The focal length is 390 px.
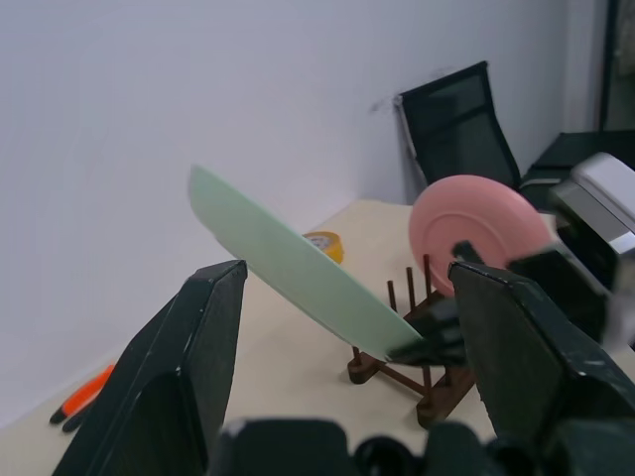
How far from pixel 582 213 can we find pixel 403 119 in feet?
3.019

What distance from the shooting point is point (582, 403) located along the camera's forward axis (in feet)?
0.208

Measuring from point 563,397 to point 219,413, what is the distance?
0.060 m

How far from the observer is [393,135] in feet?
3.346

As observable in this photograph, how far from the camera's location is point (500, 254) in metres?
0.411

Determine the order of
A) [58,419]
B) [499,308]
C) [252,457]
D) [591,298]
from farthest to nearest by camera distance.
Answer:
[58,419] > [591,298] > [499,308] > [252,457]

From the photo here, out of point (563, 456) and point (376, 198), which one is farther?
point (376, 198)

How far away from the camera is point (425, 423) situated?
371 mm

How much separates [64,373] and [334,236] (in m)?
0.461

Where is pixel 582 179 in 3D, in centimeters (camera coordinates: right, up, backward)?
(12.3, 2.8, -18.1)

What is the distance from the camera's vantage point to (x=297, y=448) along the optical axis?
0.162 ft

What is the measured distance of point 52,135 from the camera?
492mm

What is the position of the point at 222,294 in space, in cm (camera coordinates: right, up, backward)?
(-1.9, -1.1, -8.1)

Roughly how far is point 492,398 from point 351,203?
87.0cm

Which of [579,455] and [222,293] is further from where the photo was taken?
[222,293]

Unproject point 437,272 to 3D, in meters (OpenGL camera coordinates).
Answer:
(0.150, -0.040, -0.492)

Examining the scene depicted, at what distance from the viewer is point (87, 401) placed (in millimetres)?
488

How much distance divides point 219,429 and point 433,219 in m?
0.415

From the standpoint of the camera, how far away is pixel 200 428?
0.217 feet

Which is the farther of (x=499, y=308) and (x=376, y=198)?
(x=376, y=198)

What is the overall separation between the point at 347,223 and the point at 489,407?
2.512 feet

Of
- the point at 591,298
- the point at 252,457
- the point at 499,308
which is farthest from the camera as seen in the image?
the point at 591,298

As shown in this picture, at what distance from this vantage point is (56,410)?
1.653ft
